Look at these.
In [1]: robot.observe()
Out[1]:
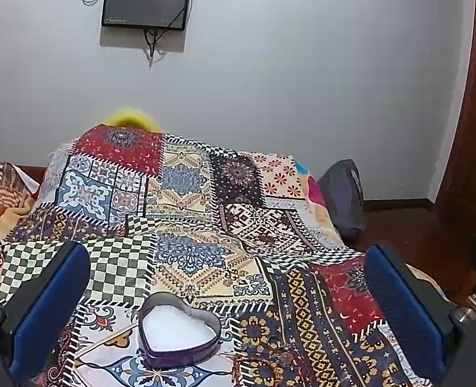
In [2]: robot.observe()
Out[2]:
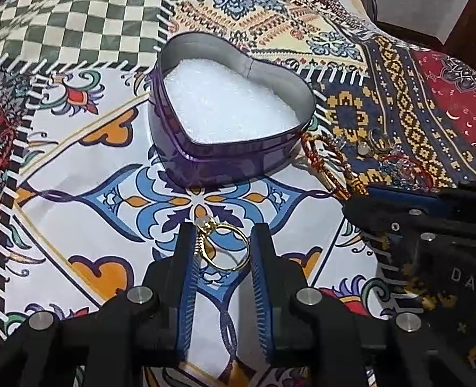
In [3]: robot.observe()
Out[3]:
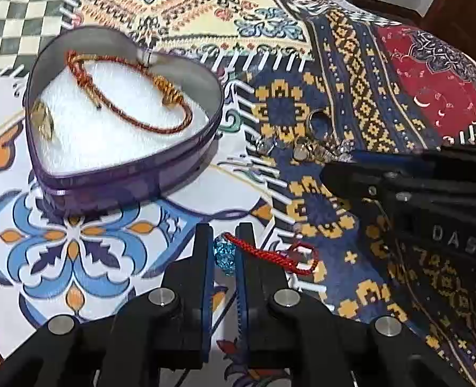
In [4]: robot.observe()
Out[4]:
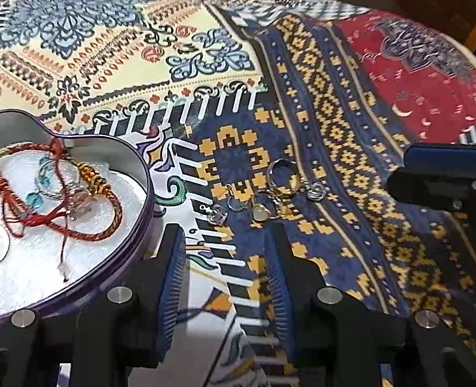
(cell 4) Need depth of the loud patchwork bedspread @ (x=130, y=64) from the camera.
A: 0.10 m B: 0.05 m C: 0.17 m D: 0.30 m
C
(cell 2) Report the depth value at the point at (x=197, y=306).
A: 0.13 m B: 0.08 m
A
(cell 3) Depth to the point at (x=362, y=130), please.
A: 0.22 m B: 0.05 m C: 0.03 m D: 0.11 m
A
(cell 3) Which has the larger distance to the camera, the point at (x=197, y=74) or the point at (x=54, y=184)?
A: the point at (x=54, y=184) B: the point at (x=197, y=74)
B
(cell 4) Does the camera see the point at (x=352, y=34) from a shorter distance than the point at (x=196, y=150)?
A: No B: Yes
A
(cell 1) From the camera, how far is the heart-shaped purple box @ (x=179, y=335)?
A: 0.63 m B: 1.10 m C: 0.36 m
C
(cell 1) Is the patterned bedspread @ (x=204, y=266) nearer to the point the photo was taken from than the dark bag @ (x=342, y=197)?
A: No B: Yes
B
